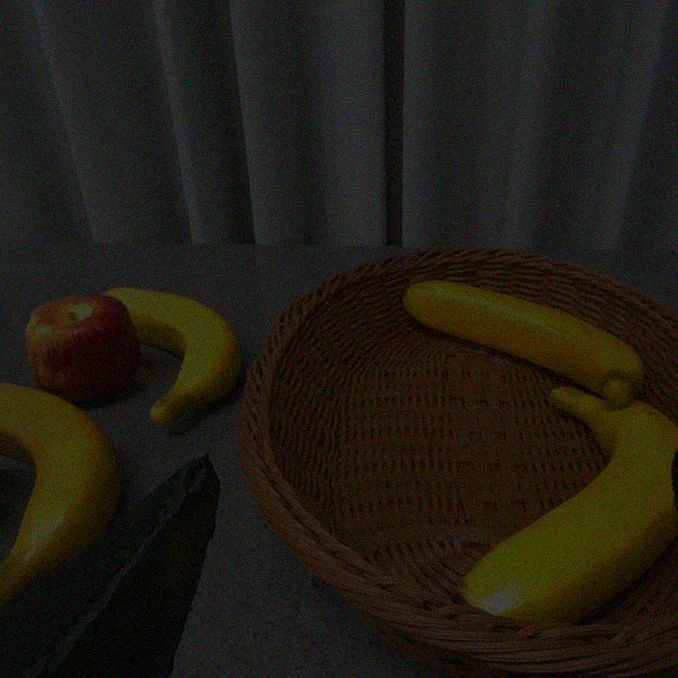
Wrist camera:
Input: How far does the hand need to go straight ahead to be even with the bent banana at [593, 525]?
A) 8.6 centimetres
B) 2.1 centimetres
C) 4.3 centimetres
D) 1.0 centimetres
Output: A
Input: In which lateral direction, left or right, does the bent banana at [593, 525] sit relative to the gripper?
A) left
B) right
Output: B
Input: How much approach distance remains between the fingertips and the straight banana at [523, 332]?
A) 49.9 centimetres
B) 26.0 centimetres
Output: B
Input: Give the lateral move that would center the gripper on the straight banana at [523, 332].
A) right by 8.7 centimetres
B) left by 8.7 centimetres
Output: A
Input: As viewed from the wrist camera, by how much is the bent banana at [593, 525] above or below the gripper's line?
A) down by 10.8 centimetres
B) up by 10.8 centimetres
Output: A
